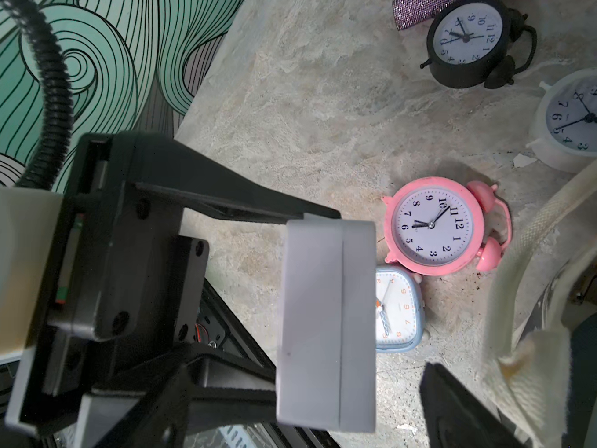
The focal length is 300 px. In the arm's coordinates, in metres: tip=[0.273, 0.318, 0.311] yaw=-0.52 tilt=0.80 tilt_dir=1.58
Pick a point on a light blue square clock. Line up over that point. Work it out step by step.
Light blue square clock: pixel (398, 308)
Going straight down, the gripper lands at: (301, 381)
Gap right in the image: about -0.019 m, after correcting for the viewing angle (in raw pixels, the point is right of the landing spot)
Gap up in the image: about -0.001 m
Image right, in the arm's axes = (cos(yaw), sin(yaw)) = (cos(-0.52), sin(-0.52)) = (0.868, -0.497)
Image up, in the arm's axes = (-sin(yaw), cos(yaw)) = (0.497, 0.868)
Move = gap right * image right + gap up * image up = -0.019 * (0.868, -0.497) + (-0.001) * (0.497, 0.868) = (-0.017, 0.009) m
New position = tip + move = (0.273, 0.318) + (-0.017, 0.009) = (0.256, 0.327) m
Distance to move = sqrt((-0.017)^2 + 0.009^2) = 0.019 m
Lined up already (within 0.02 m)? 0.019 < 0.02, so yes
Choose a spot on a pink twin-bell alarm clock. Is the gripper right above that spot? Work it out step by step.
Pink twin-bell alarm clock: pixel (436, 225)
Going straight down, the gripper lands at: (301, 381)
Gap right in the image: about 0.029 m
Gap up in the image: about 0.088 m
Image right, in the arm's axes = (cos(yaw), sin(yaw)) = (cos(-0.52), sin(-0.52)) = (0.868, -0.497)
Image up, in the arm's axes = (-sin(yaw), cos(yaw)) = (0.497, 0.868)
Move = gap right * image right + gap up * image up = 0.029 * (0.868, -0.497) + 0.088 * (0.497, 0.868) = (0.069, 0.062) m
New position = tip + move = (0.273, 0.318) + (0.069, 0.062) = (0.342, 0.380) m
Distance to move = sqrt(0.069^2 + 0.062^2) = 0.093 m
Lined up (within 0.02 m)? 0.093 >= 0.02, so no
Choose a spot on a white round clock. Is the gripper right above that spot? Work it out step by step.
White round clock: pixel (591, 119)
Going straight down, the gripper lands at: (301, 381)
Gap right in the image: about 0.173 m
Gap up in the image: about 0.171 m
Image right, in the arm's axes = (cos(yaw), sin(yaw)) = (cos(-0.52), sin(-0.52)) = (0.868, -0.497)
Image up, in the arm's axes = (-sin(yaw), cos(yaw)) = (0.497, 0.868)
Move = gap right * image right + gap up * image up = 0.173 * (0.868, -0.497) + 0.171 * (0.497, 0.868) = (0.235, 0.062) m
New position = tip + move = (0.273, 0.318) + (0.235, 0.062) = (0.508, 0.380) m
Distance to move = sqrt(0.235^2 + 0.062^2) = 0.243 m
Lined up (within 0.02 m)? 0.243 >= 0.02, so no
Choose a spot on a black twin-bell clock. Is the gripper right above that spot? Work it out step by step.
Black twin-bell clock: pixel (464, 40)
Going straight down, the gripper lands at: (301, 381)
Gap right in the image: about 0.077 m
Gap up in the image: about 0.287 m
Image right, in the arm's axes = (cos(yaw), sin(yaw)) = (cos(-0.52), sin(-0.52)) = (0.868, -0.497)
Image up, in the arm's axes = (-sin(yaw), cos(yaw)) = (0.497, 0.868)
Move = gap right * image right + gap up * image up = 0.077 * (0.868, -0.497) + 0.287 * (0.497, 0.868) = (0.209, 0.211) m
New position = tip + move = (0.273, 0.318) + (0.209, 0.211) = (0.482, 0.529) m
Distance to move = sqrt(0.209^2 + 0.211^2) = 0.297 m
Lined up (within 0.02 m)? 0.297 >= 0.02, so no
